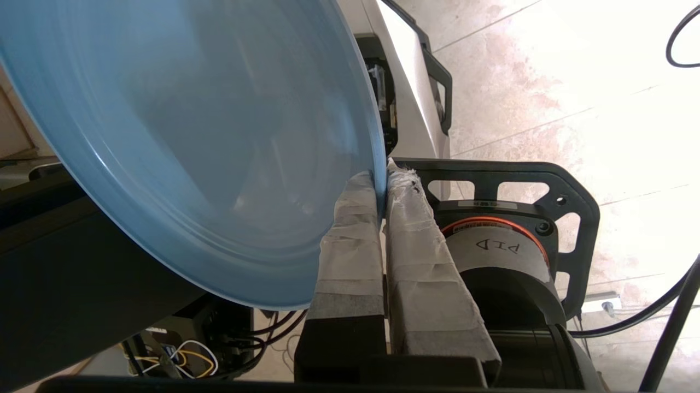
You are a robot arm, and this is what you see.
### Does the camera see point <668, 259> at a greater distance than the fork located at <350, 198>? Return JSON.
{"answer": null}

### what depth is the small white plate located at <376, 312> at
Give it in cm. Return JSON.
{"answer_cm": null}

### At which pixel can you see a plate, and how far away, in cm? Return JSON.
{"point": [180, 141], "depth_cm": 21.8}

